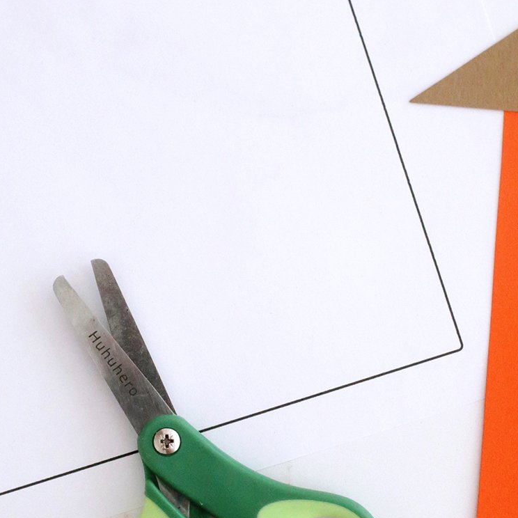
Question: How far does the camera sit from the scissors blade at (113, 361) in centimeters?
Answer: Close to 38.0 centimeters.

Question: Could you tell me how far apart the spot at pixel (210, 58) and the scissors blade at (113, 361) really are in centimeters?
Answer: Approximately 8.9 centimeters.

Question: Depth of the spot at pixel (385, 356) from the viewer in centimeters?
Answer: The camera is 39.3 centimeters from the spot at pixel (385, 356).

Question: Estimate how far the spot at pixel (385, 356) lies from the spot at pixel (458, 167) in the physical scene. Answer in centimeters.
Answer: Just about 5.7 centimeters.

Question: Say the depth of the spot at pixel (117, 48). Answer in centimeters.
Answer: It's roughly 39.8 centimeters from the lens.

